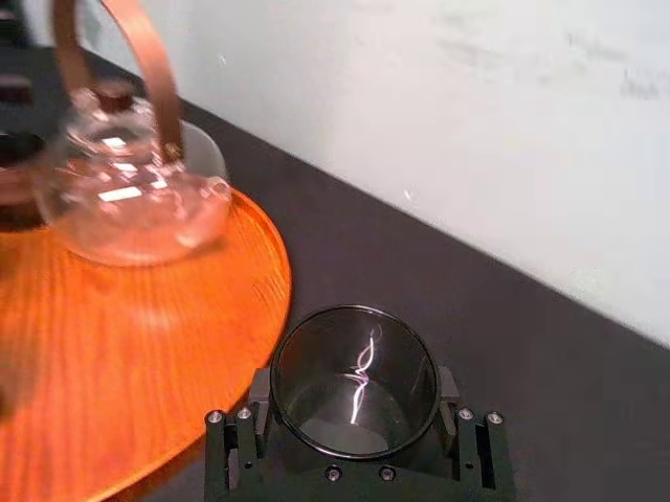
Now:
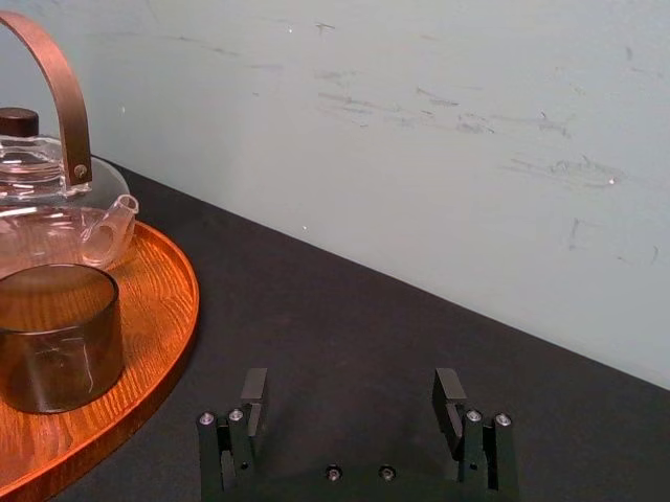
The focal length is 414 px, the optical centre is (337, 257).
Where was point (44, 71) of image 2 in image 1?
[133, 46]
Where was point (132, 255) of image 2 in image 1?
[227, 228]
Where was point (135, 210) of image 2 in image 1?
[226, 192]
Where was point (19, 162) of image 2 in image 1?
[120, 144]
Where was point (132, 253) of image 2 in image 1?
[227, 226]
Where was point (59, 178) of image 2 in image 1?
[153, 156]
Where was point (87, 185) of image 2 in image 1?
[179, 162]
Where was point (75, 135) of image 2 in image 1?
[166, 114]
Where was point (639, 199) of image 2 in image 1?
out of view
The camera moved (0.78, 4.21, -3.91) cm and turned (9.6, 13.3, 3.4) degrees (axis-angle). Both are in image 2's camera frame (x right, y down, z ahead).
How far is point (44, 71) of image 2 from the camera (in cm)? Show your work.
Same point in image 1: (133, 46)
Lens distortion: small
Without the rotation = (133, 46) rotated by (-9.6, -13.3, -3.4) degrees = (5, 118)
Disparity in y = 118 - 71 = 47 px
Pixels from centre = 118 - 257 = -139 px
Depth = (focal length × move down - pixels from centre × move ahead) / disparity = (414 × 4.21 - (-139) × (-3.91)) / 47 = (1742.94 - 543.49) / 47 = 1199.45 / 47 = 25.5 cm
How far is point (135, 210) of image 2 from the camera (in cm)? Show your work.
Same point in image 1: (226, 192)
Lens distortion: small
Without the rotation = (226, 192) rotated by (-9.6, -13.3, -3.4) degrees = (114, 270)
Disparity in y = 270 - 210 = 60 px
Pixels from centre = 270 - 257 = 13 px
Depth = (focal length × move down - pixels from centre × move ahead) / disparity = (414 × 4.21 - 13 × (-3.91)) / 60 = (1742.94 - (-50.83)) / 60 = 1793.77 / 60 = 29.9 cm
